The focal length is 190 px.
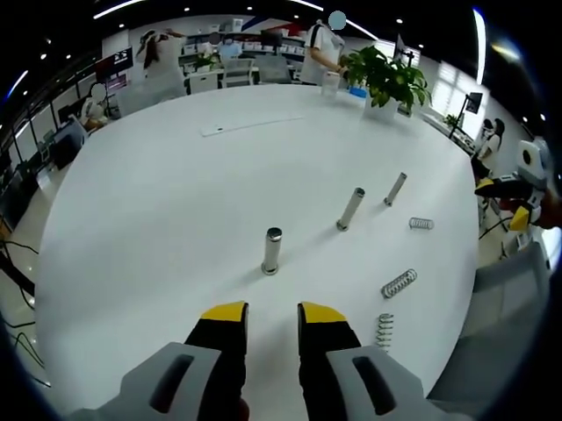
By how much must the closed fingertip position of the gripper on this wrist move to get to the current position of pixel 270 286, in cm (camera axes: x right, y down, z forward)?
(-1.0, 0.5, 4.8)

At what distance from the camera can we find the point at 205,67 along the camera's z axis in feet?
7.463

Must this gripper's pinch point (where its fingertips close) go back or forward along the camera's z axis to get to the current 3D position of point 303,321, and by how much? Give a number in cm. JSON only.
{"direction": "back", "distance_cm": 3.2}

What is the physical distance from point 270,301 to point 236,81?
10.003ft

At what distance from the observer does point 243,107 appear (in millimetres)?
512

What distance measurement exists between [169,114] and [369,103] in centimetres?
76.1

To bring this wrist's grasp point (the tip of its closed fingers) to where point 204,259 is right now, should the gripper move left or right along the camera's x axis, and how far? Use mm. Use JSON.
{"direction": "left", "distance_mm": 77}

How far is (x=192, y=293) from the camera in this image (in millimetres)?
150

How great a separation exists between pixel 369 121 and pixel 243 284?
0.704 metres

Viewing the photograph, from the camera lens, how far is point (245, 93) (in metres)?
0.684

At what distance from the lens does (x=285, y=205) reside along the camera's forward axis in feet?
0.764

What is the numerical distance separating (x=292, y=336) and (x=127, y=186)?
32.8 centimetres

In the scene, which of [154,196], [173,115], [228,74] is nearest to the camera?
[154,196]

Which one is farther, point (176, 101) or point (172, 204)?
point (176, 101)

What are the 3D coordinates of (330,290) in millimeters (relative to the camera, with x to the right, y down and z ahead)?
(52, 70, 164)

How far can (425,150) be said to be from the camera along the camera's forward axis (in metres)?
0.496

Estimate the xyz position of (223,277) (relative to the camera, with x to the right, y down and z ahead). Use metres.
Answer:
(-0.050, 0.056, 0.165)

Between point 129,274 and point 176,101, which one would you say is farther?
point 176,101

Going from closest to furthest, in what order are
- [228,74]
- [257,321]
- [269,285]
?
[257,321] < [269,285] < [228,74]

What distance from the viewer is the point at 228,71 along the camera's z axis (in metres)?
2.049

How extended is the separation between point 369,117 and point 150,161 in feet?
2.571

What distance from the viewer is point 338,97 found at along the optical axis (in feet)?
2.723

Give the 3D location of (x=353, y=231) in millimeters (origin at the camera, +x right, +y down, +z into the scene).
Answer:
(95, 16, 214)

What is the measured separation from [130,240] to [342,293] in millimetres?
249

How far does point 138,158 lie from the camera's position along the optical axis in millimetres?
299

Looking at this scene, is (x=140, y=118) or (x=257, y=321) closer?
(x=257, y=321)

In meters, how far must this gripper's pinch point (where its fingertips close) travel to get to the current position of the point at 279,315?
0.040
